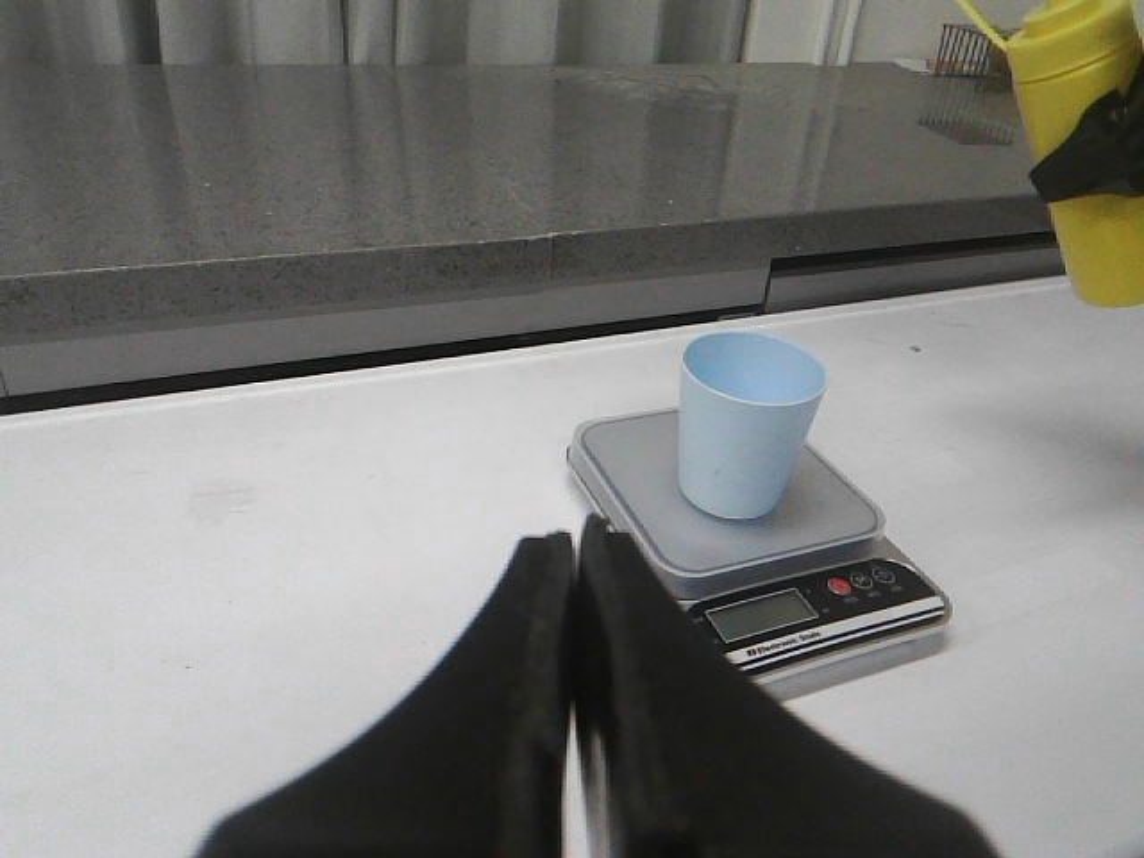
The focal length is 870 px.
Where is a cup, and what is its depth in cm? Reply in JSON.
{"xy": [748, 451], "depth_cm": 44.5}
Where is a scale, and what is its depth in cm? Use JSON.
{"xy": [812, 603], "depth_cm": 44.9}
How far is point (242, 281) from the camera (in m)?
0.578
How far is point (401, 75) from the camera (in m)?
1.069
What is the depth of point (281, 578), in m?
0.464
